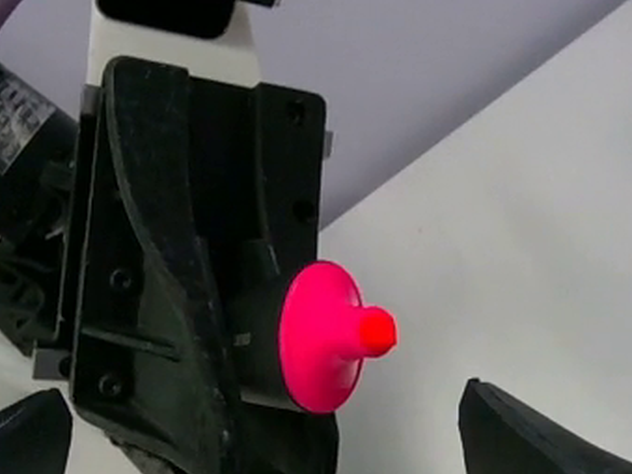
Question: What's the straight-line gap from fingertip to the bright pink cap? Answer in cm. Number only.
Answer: 3.4

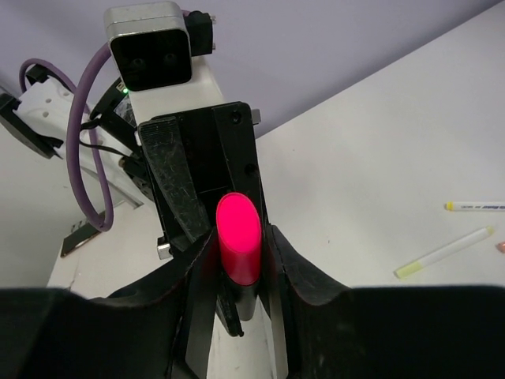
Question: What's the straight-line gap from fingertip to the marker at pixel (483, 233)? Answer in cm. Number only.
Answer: 35.7

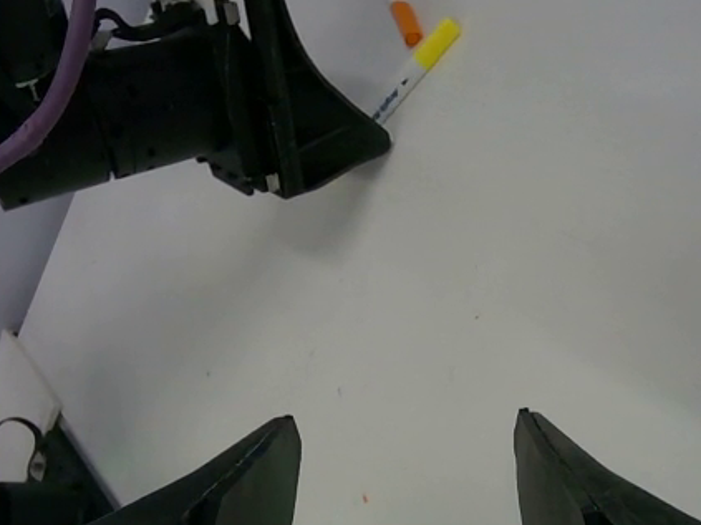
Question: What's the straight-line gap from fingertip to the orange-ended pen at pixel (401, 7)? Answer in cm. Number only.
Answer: 33.8

